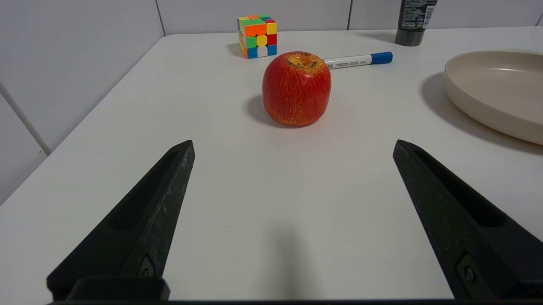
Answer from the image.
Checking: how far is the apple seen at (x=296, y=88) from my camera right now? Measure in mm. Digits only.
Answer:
292
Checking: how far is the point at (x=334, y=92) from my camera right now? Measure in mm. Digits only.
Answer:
392
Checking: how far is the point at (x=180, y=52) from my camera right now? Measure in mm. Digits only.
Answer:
527
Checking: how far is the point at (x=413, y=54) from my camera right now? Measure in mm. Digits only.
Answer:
492
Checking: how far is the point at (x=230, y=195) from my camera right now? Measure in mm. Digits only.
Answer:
260
